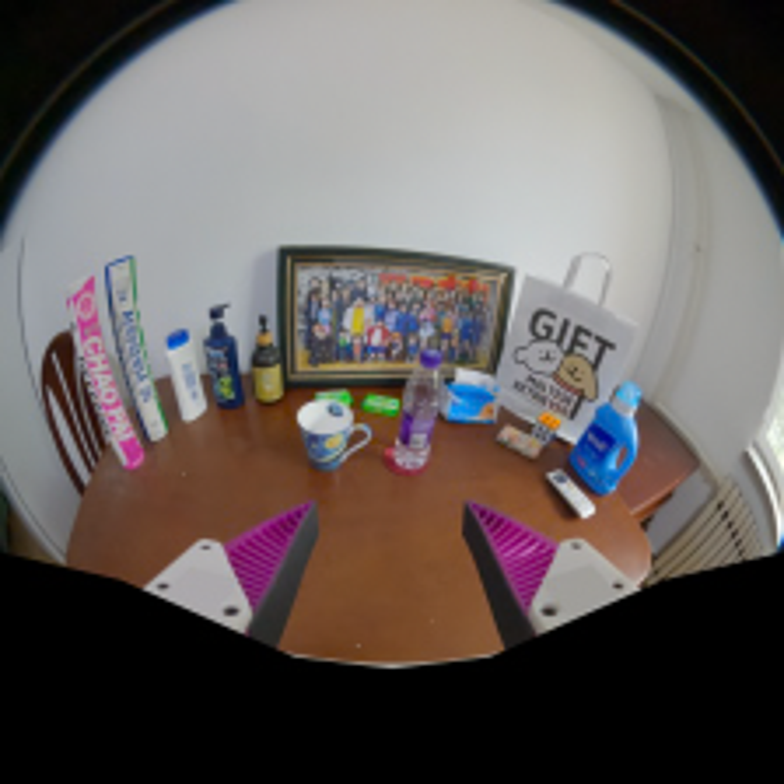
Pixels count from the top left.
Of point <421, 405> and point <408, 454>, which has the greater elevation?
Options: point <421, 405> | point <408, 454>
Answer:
point <421, 405>
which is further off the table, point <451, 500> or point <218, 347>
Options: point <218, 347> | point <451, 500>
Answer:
point <218, 347>
